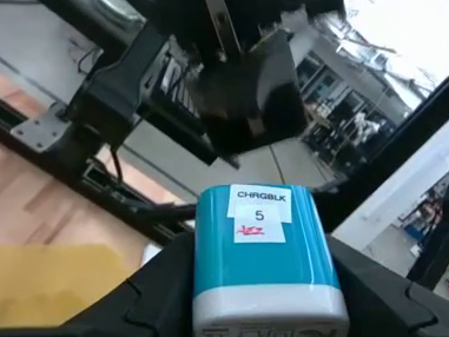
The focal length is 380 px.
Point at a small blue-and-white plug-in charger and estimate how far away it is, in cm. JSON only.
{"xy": [270, 311], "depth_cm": 7.2}
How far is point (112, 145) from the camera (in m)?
0.529
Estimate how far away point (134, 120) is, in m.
0.511
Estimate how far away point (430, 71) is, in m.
3.667
